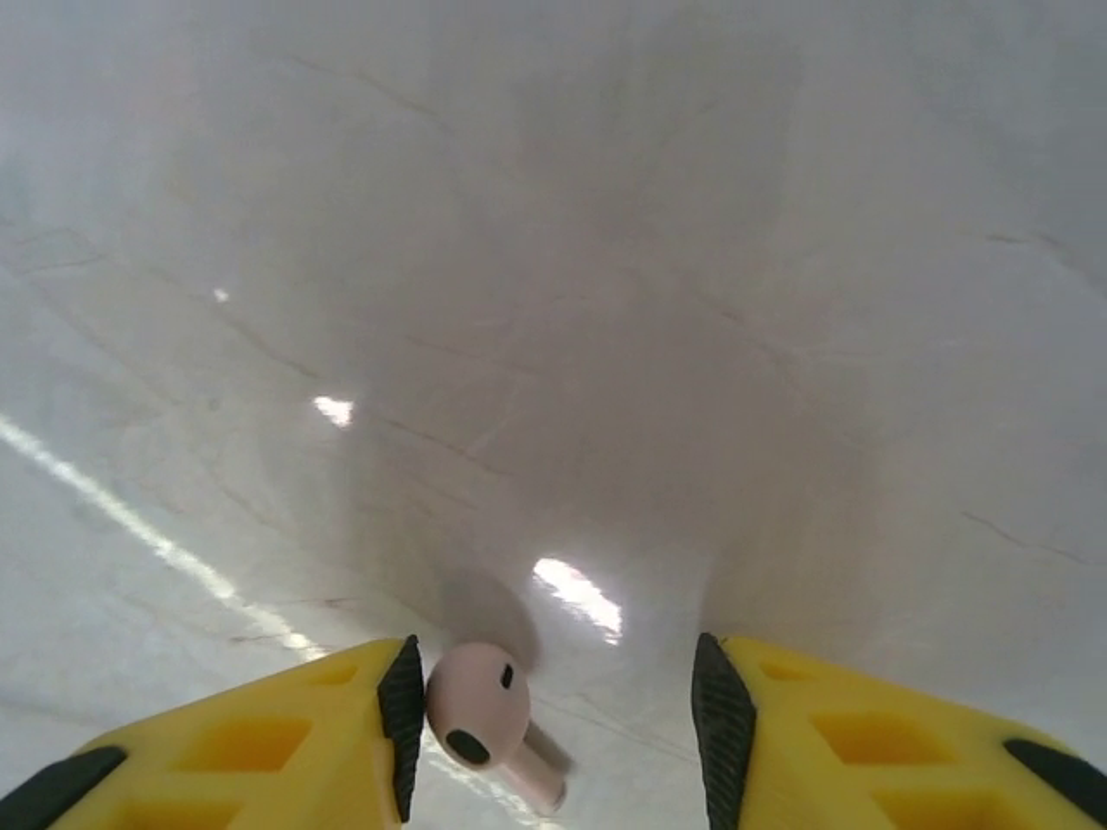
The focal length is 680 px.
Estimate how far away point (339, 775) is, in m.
0.061
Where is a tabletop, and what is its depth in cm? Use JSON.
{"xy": [692, 260], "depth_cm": 7.5}
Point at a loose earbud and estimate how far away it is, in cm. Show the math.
Position in the image: (476, 702)
Opposite edges: (450, 754), (530, 715)
Apparent size = sqrt((530 - 450)**2 + (754 - 715)**2) = 89 px
Actual size ~ 1.2 cm
Depth = focal length * actual size / apparent size = 680 * 1.2 / 89 = 9.2 cm
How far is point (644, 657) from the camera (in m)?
0.096
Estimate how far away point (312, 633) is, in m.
0.102
